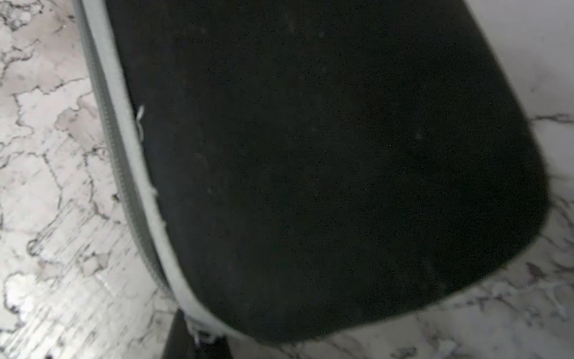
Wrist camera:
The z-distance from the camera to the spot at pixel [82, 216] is 0.104 m.
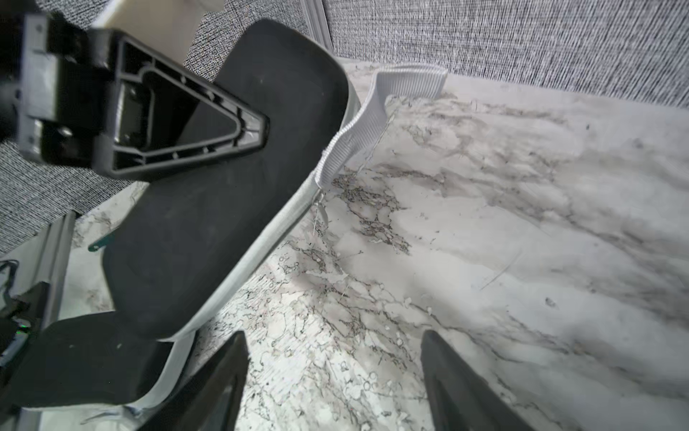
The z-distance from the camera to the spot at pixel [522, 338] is 0.182 m.
